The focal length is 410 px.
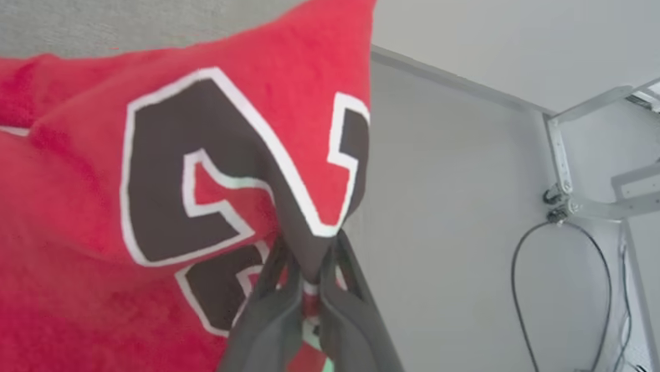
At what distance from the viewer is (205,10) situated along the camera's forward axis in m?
0.290

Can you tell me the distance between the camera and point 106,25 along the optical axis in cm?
24.2

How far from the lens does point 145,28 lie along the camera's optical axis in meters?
0.256

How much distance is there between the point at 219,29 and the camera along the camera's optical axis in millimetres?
290

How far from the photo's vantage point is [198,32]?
0.279m

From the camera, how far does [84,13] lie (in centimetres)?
23.7

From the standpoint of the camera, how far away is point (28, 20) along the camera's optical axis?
21.7cm

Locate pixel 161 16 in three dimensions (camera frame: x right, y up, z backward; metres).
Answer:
(-0.113, 0.113, -0.266)

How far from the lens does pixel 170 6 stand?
10.78 inches

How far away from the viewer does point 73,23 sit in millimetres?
231
